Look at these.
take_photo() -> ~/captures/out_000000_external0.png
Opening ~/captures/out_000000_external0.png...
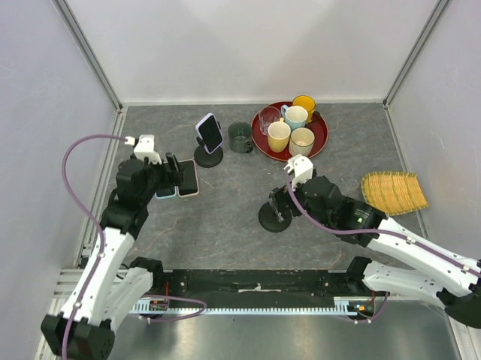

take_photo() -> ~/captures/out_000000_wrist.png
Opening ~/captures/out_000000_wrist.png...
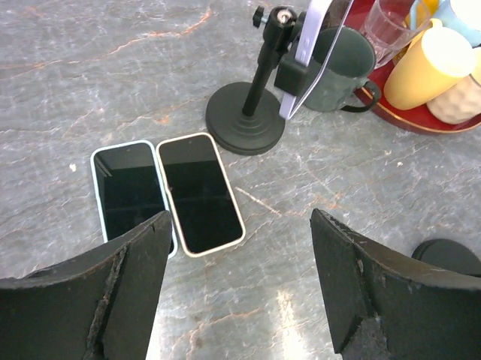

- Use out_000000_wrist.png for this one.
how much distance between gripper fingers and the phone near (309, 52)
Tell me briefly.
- Distance from the claw tips to the phone near (309, 52) is estimated at 14.0 cm.
